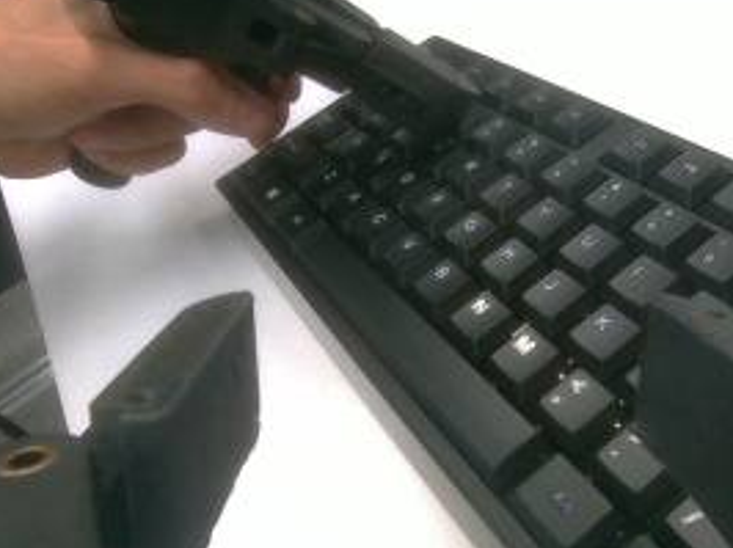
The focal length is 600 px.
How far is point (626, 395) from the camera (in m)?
0.146
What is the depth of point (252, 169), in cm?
25.9
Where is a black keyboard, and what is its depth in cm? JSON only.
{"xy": [480, 254], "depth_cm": 18.9}
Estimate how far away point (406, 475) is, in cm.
17.0
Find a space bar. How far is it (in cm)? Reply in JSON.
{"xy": [489, 433], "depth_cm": 14.9}
